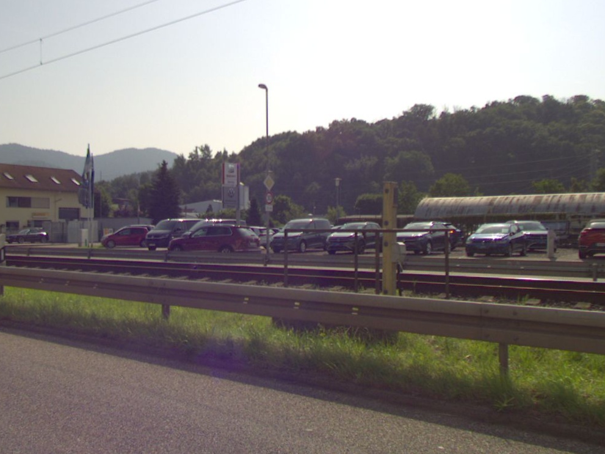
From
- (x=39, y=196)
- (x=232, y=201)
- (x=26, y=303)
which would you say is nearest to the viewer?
(x=26, y=303)

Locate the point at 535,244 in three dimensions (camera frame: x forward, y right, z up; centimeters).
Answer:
(3175, 1112, -81)

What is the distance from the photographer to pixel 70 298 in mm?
10109

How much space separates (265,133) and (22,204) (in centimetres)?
5493

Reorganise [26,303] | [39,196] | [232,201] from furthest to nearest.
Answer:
1. [39,196]
2. [232,201]
3. [26,303]

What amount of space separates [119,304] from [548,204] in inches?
2650

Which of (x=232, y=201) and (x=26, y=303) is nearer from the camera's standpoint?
(x=26, y=303)

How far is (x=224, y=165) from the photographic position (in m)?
33.8

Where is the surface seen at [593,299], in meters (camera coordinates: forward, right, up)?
(9.14, 3.93, -0.95)

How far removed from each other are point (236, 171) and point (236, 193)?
125cm

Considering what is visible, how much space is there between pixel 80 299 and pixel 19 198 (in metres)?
70.5

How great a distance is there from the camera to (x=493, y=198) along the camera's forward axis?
75.0 m

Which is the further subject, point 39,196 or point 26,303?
point 39,196

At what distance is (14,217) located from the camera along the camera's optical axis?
7159 centimetres

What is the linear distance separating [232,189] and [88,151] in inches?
474

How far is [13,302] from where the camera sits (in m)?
8.99

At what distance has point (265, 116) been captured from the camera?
2904cm

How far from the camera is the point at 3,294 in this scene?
421 inches

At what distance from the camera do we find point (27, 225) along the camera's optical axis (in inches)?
2884

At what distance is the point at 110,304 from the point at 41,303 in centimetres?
128

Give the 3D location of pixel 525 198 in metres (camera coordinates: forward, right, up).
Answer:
(73.04, 24.54, 3.20)

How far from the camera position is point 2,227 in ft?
230
